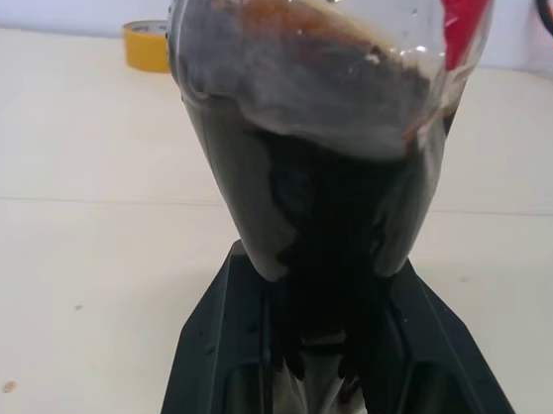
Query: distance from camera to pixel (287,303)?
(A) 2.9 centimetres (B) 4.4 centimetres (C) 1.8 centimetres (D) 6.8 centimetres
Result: (D) 6.8 centimetres
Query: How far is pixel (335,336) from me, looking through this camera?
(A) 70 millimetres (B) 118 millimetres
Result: (A) 70 millimetres
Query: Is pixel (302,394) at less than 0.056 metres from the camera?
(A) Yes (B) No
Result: (B) No
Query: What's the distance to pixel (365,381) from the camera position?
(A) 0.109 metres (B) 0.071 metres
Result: (B) 0.071 metres
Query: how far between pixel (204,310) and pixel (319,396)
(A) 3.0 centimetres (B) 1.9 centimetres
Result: (A) 3.0 centimetres
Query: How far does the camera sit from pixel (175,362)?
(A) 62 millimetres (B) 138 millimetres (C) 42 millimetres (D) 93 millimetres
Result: (A) 62 millimetres
